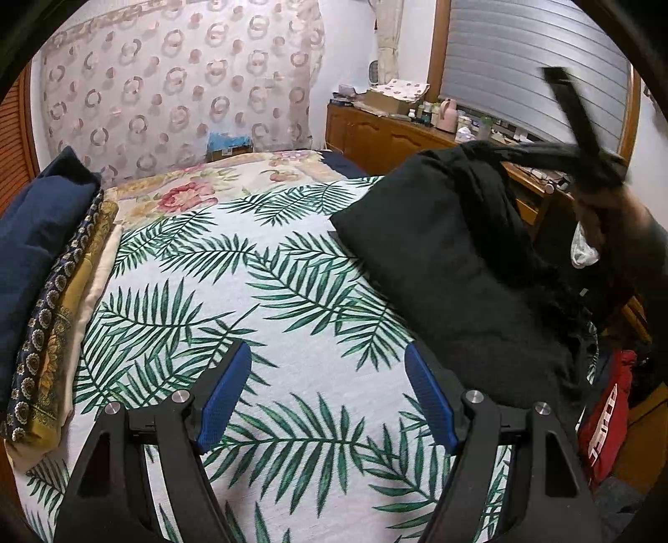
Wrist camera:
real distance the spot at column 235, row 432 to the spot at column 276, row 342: 8 cm
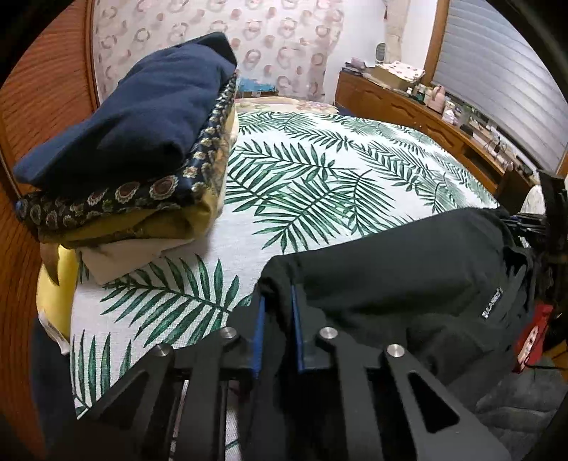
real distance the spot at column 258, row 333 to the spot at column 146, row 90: 17 cm
